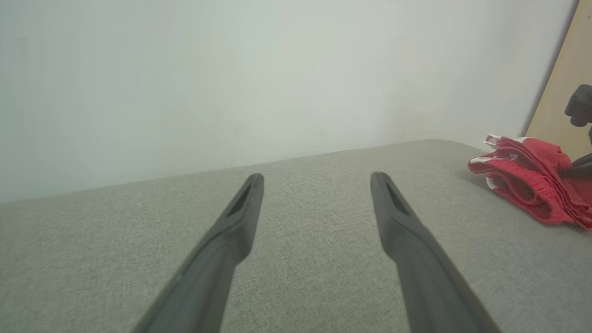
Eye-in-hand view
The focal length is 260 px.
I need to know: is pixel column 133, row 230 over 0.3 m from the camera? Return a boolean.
False
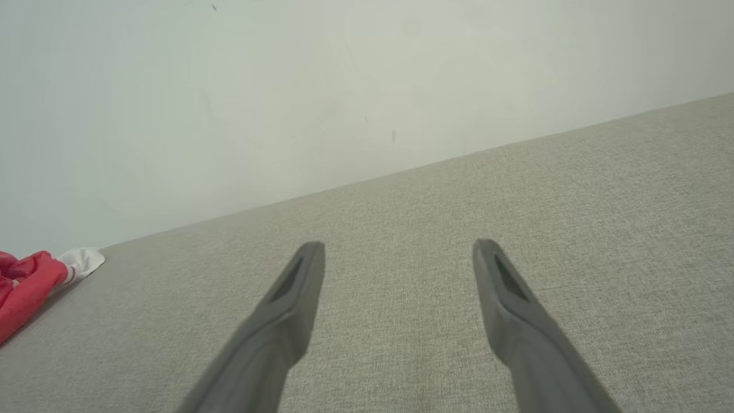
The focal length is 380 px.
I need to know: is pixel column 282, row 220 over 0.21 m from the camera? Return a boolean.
True
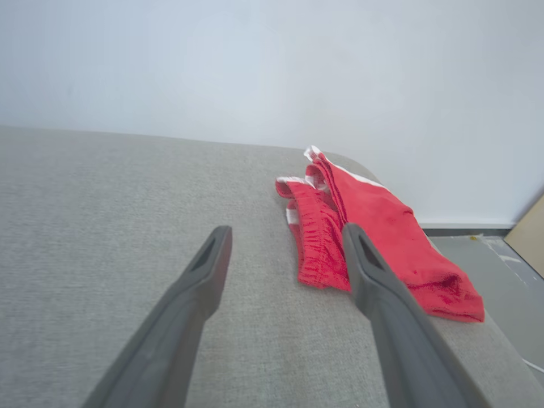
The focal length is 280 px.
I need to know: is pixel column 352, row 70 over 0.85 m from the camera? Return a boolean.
False
